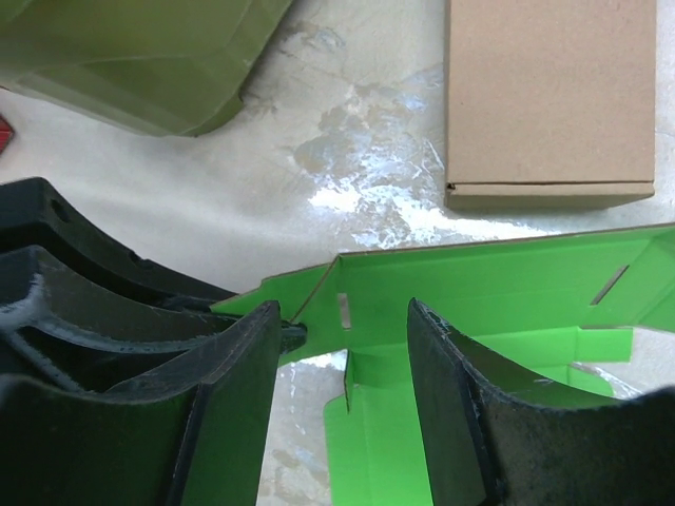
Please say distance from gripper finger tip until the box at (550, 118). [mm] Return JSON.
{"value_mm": 135}
